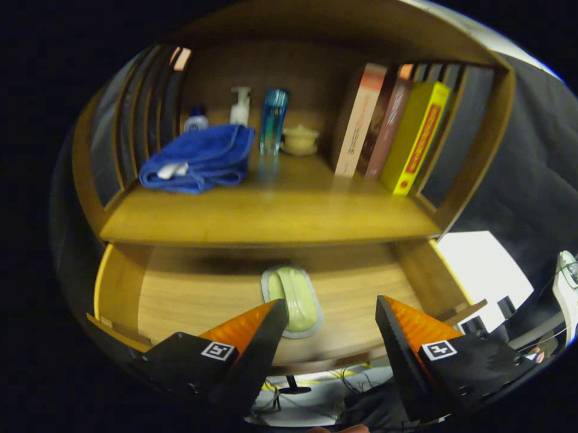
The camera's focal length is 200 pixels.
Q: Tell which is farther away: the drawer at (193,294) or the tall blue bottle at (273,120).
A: the tall blue bottle
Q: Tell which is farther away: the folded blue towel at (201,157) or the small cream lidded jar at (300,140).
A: the small cream lidded jar
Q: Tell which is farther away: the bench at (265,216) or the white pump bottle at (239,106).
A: the white pump bottle
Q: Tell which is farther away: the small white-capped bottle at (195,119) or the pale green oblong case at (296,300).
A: the small white-capped bottle
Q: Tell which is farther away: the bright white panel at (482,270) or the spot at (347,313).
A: the bright white panel at (482,270)
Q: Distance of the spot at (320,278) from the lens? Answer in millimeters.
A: approximately 343 millimeters
